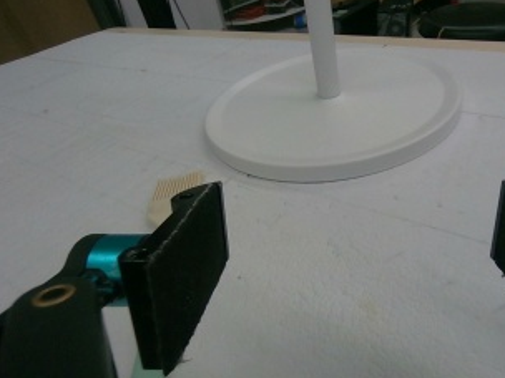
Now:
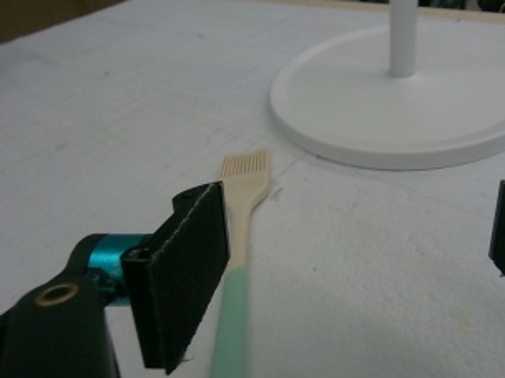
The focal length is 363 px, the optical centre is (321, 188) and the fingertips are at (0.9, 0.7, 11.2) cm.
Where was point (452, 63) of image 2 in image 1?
[374, 84]
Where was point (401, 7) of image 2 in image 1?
[319, 35]
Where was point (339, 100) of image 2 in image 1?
[270, 122]
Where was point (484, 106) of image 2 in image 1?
[398, 119]
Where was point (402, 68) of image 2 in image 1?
[328, 90]
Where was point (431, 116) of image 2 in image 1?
[351, 131]
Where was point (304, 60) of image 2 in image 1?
[241, 88]
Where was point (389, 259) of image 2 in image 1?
[308, 262]
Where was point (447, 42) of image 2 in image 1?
[372, 65]
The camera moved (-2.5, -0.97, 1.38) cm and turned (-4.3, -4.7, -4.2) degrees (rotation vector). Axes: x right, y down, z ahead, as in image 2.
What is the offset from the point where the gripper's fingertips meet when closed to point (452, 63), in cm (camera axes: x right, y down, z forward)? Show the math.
Same point in image 1: (374, 84)
Lens distortion: small
Corrected for the turn = (374, 84) rotated by (4.3, 4.7, 4.2) degrees = (415, 57)
Shift in x = 415 - 452 = -37 px
Pixels from centre = 415 - 321 = 94 px
Depth = (focal length × move right - pixels from centre × move ahead) / shift = (363 × (-2.5) - 94 × 1.38) / (-37) = (-907.5 - 129.72) / (-37) = -1037.22 / (-37) = 28.0 cm
Right of the camera = (x - centre x) × depth / focal length = (452 - 321) × 28.0 / 363 = 10.1 cm
Down from the camera = (y - centre y) × depth / focal length = (63 - 188) × 28.0 / 363 = -9.6 cm
From the fingertips = (right, down, depth) - fingertips = (10.1, -9.6, 28.0) - (0.9, 0.7, 11.2) = (9.2, -10.3, 16.8) cm
Would closing now pinch that exact spot? no
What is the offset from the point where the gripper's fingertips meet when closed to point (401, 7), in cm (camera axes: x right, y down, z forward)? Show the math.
Same point in image 1: (319, 35)
Lens distortion: small
Corrected for the turn = (319, 35) rotated by (4.3, 4.7, 4.2) degrees = (362, 2)
Shift in x = 362 - 401 = -39 px
Pixels from centre = 362 - 321 = 41 px
Depth = (focal length × move right - pixels from centre × move ahead) / shift = (363 × (-2.5) - 41 × 1.38) / (-39) = (-907.5 - 56.58) / (-39) = -964.08 / (-39) = 24.7 cm
Right of the camera ≈ 5.5 cm
Down from the camera ≈ -12.5 cm
From the fingertips = (right, down, depth) - fingertips = (5.5, -12.5, 24.7) - (0.9, 0.7, 11.2) = (4.6, -13.2, 13.5) cm
Would closing now pinch that exact spot? no
